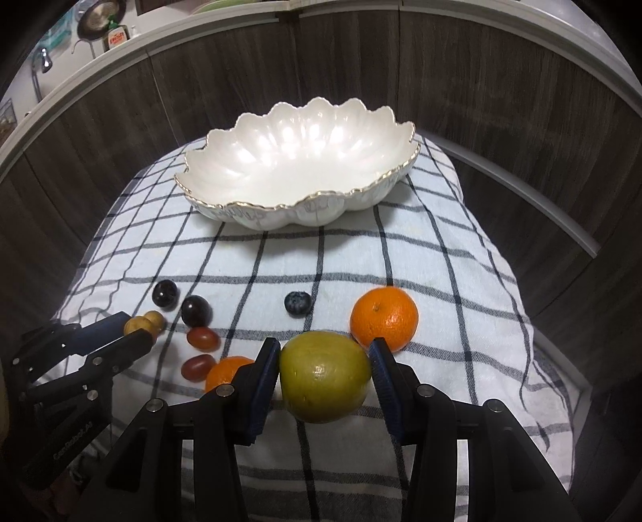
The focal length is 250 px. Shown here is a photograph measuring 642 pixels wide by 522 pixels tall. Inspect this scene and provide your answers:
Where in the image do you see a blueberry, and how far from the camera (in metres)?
(298, 303), 0.185 metres

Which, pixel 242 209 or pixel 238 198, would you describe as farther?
pixel 238 198

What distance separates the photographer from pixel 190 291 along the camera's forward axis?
0.214 meters

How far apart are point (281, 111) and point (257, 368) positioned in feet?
1.281

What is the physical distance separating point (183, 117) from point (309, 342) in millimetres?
701

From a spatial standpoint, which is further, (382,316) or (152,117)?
(152,117)

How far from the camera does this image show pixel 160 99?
0.399m

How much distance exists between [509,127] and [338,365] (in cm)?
53.7

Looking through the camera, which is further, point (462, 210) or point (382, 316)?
point (462, 210)

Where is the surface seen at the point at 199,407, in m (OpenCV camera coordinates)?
(-0.039, 0.041, 0.061)

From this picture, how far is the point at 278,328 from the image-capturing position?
0.613 feet

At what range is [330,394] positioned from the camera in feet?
0.299

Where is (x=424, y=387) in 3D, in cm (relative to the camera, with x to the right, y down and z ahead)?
(3.3, 3.7, 7.3)

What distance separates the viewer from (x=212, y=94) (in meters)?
0.493

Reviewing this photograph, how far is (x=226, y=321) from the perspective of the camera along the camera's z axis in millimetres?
193

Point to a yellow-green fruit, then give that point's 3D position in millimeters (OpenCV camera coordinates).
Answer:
[325,378], at (0, 41, 93)

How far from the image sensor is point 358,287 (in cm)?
20.2

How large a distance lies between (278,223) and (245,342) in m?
0.102

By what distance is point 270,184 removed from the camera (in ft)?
0.961
